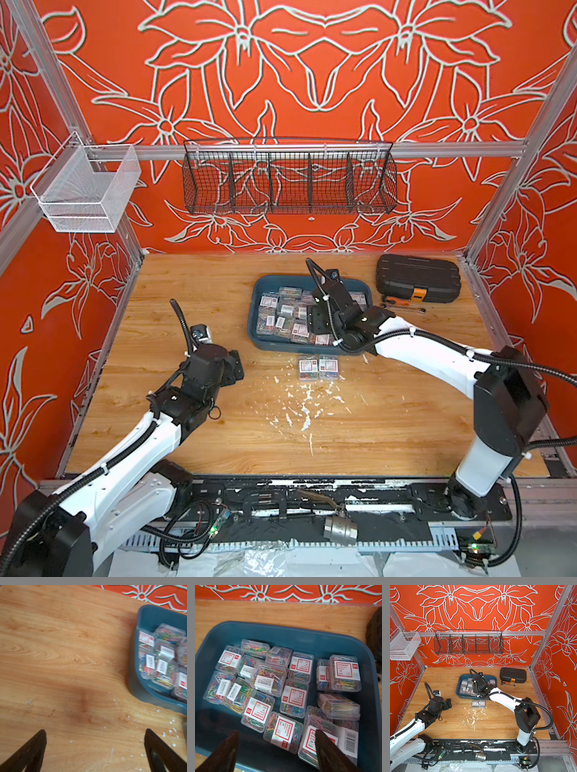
Need depth of the storage box seen at column 276, row 633 from the camera. I need it in centimeters. Answer in JSON.
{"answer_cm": 24.8}
Which lies at a shorter distance from the camera: the point at column 309, row 594 or the point at column 350, row 638? Answer in JSON.
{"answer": "point at column 350, row 638"}
Is the point at column 298, row 600 nearer than 20 centimeters to the camera or not? Answer in JSON.
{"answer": false}
Determine whether the point at column 332, row 614 is located at a distance greater than 10 centimeters from the camera. Answer in JSON.
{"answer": true}
Which one is closer to the lens, the point at column 298, row 738 or the point at column 369, row 595, in this image? Answer in JSON.
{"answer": "point at column 298, row 738"}
Camera distance of the point at column 293, row 766? I need it in centimeters. Answer in JSON.
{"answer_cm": 18.4}
